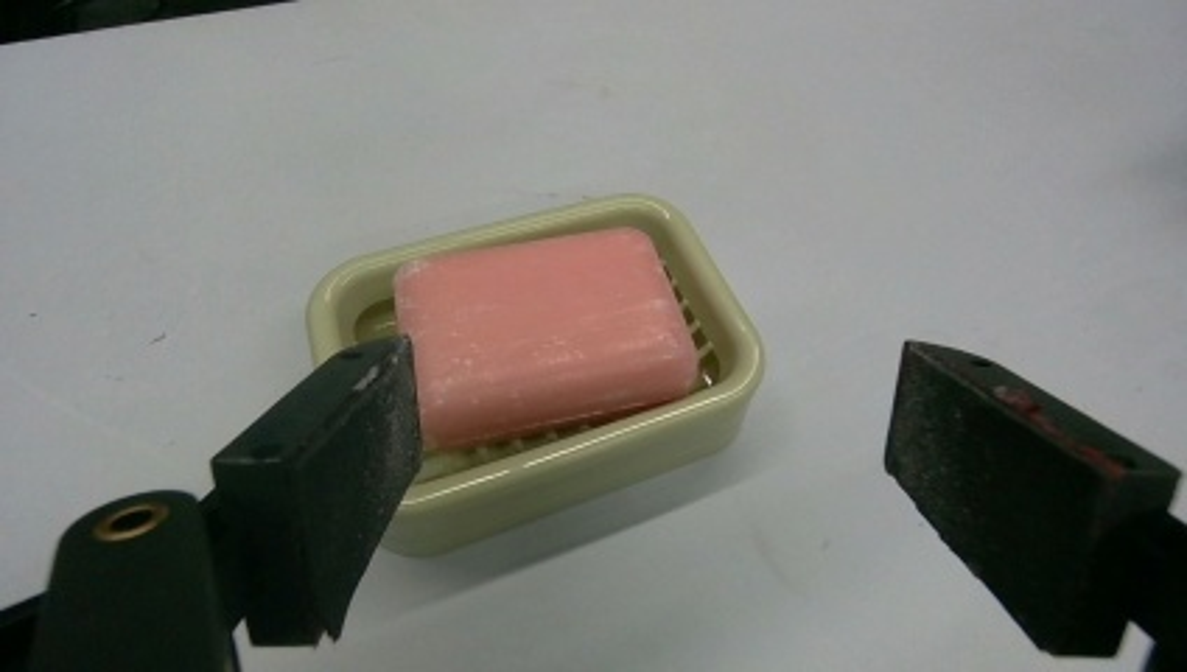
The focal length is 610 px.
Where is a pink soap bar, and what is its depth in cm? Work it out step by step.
Pixel: (541, 320)
Endpoints: (528, 241), (564, 425)
Apparent span = sqrt((564 - 528)**2 + (425 - 241)**2) = 187 px
Real span ~ 5.3 cm
Distance = focal length * real span / apparent span = 610 * 5.3 / 187 = 17.3 cm
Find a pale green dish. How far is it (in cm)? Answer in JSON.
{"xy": [561, 469], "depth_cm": 15.8}
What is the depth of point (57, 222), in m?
0.224
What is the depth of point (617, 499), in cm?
18.2
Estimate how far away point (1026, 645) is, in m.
0.168
